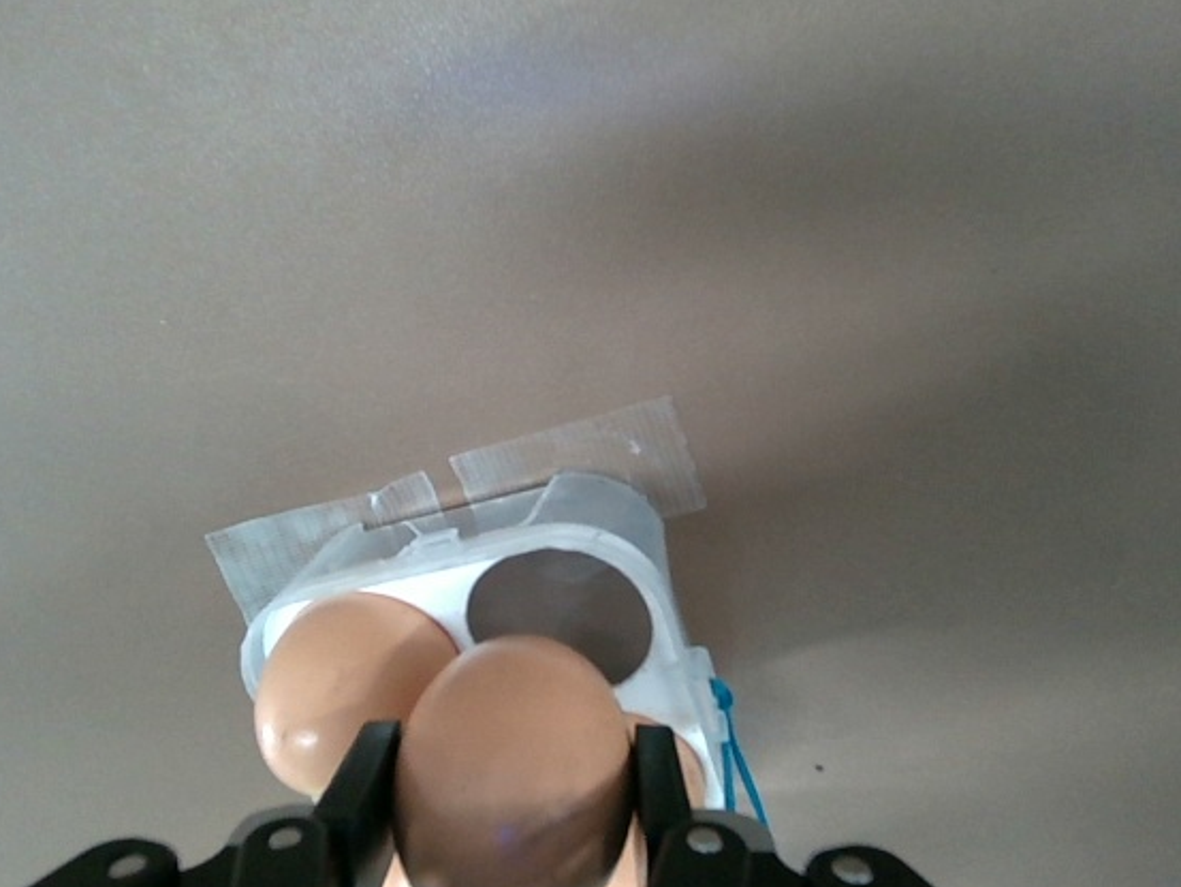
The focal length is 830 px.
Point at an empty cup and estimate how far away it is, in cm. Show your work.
Position in the image: (564, 614)
Edge pixels: (476, 581), (652, 634)
Size in the image = √((652 − 476)² + (634 − 581)²) = 184 px
Actual size ≈ 4.0 cm
Distance = focal length × actual size ÷ size in the image = 830 × 4.0 ÷ 184 = 18.0 cm
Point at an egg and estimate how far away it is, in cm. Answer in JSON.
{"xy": [511, 783], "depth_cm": 13.1}
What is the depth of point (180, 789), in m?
0.264
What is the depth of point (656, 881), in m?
0.107
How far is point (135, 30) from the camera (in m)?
0.173
